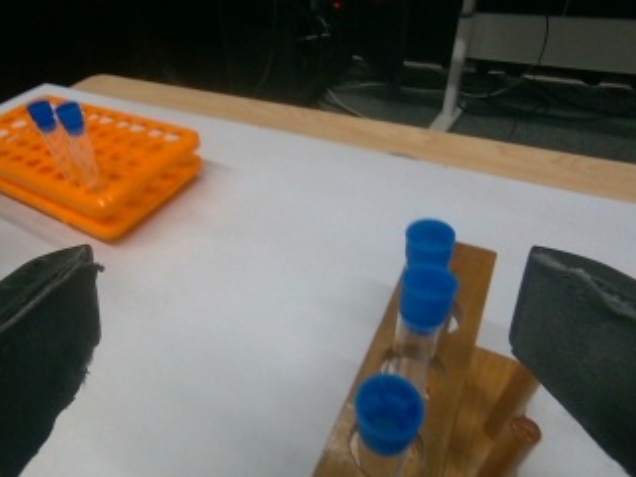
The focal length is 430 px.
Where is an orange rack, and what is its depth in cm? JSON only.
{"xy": [144, 148], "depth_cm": 37.9}
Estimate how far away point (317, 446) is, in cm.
22.0
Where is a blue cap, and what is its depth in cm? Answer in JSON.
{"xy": [388, 402], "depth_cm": 10.5}
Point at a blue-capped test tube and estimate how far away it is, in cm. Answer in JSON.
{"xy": [68, 112], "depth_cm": 28.7}
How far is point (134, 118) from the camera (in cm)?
42.2
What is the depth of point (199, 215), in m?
0.38
